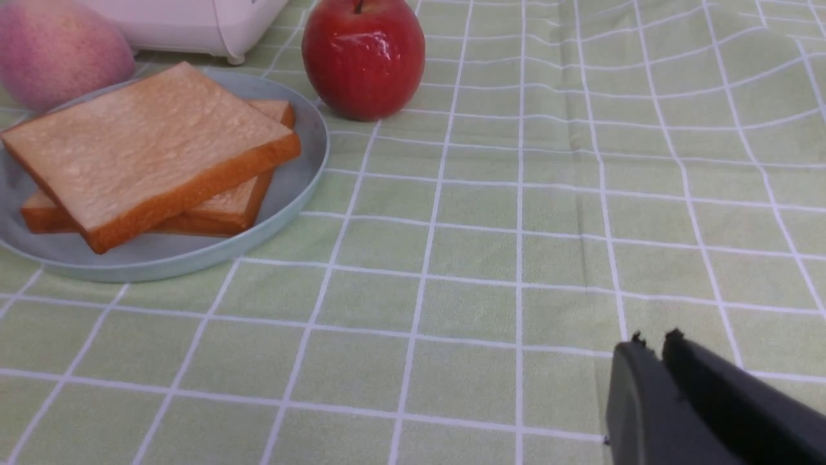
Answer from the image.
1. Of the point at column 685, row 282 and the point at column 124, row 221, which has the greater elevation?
the point at column 124, row 221
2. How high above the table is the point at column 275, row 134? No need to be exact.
4 cm
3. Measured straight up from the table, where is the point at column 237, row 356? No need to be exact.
0 cm
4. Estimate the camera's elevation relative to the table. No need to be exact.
21 cm
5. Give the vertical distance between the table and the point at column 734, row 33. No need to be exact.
2 cm
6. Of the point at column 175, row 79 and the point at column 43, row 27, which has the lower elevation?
the point at column 175, row 79
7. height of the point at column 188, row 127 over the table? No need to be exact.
4 cm
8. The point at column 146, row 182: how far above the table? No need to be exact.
4 cm
